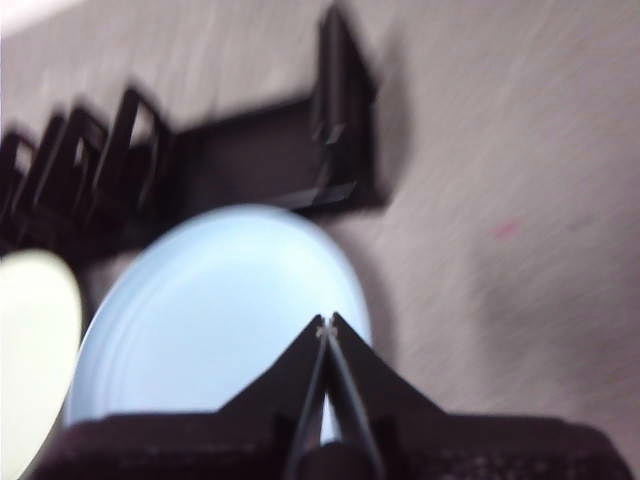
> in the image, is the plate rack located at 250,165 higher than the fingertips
yes
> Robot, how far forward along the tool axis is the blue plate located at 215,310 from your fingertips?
about 155mm
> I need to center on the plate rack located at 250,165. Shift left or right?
left
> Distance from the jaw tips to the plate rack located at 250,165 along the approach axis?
about 237mm
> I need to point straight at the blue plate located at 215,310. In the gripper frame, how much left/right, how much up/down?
left: 77mm, down: 86mm
